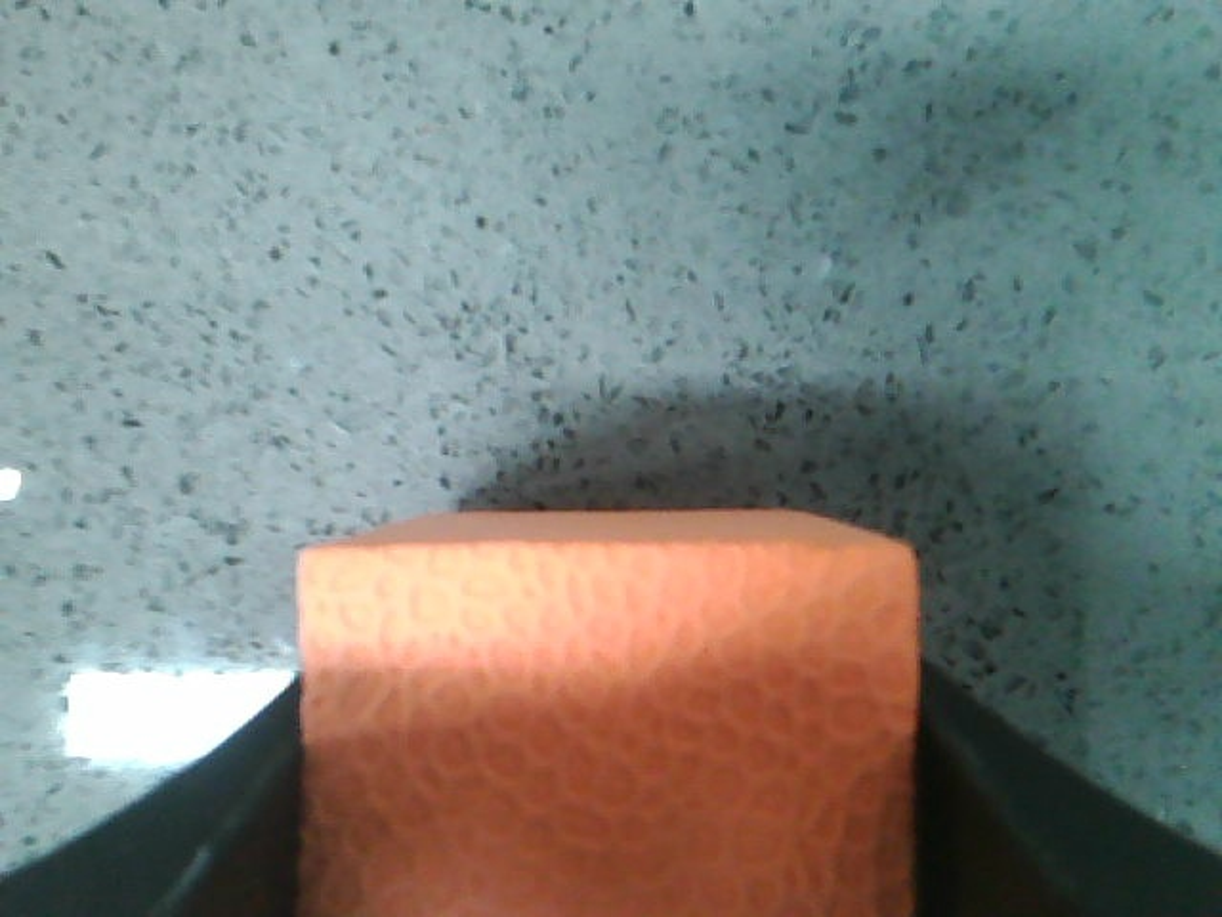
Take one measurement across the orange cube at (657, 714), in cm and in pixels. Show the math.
Real size ≈ 5.9 cm
Edges: (302, 714), (917, 714)
Apparent size = 917 − 302 = 615 px
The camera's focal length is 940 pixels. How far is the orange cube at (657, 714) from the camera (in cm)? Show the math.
Depth = focal length × real size / apparent size = 940 × 5.9 / 615 = 9.0 cm
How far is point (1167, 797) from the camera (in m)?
0.15
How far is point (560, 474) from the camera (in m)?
0.16
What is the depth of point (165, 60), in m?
0.16
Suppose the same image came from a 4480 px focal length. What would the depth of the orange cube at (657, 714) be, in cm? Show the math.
Depth = focal length × real size / apparent size = 4480 × 5.9 / 615 = 43.0 cm
